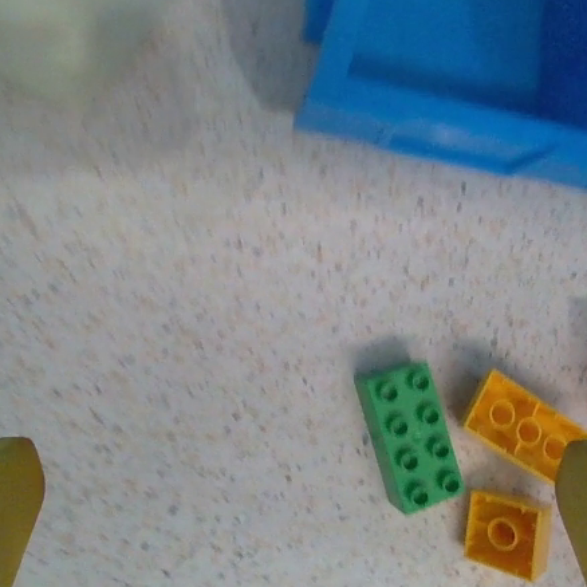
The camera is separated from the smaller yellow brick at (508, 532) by 0.246 m.
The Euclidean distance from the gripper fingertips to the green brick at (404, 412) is 0.157 m.
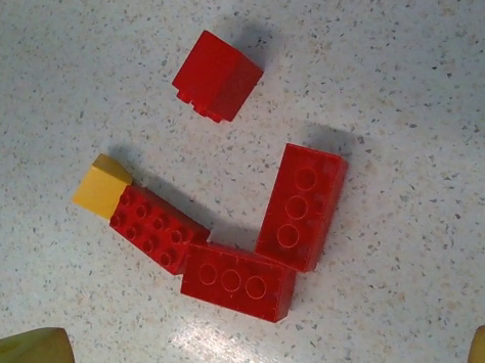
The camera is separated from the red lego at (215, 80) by 0.230 m.
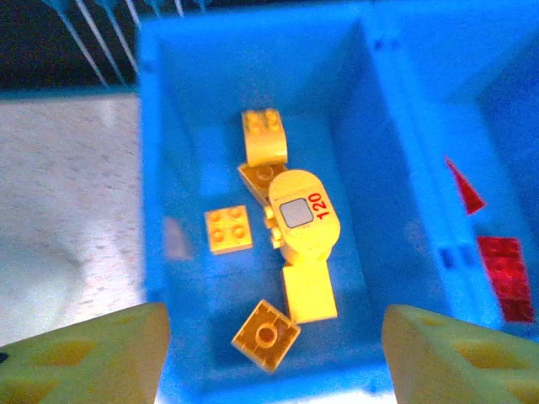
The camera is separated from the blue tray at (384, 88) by 0.193 m.
